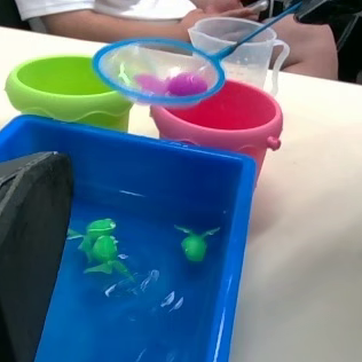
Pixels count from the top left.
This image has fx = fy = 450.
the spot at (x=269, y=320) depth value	12 inches
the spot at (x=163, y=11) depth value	38 inches
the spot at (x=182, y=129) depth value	13 inches
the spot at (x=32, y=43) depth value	28 inches
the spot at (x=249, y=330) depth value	11 inches
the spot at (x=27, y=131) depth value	13 inches
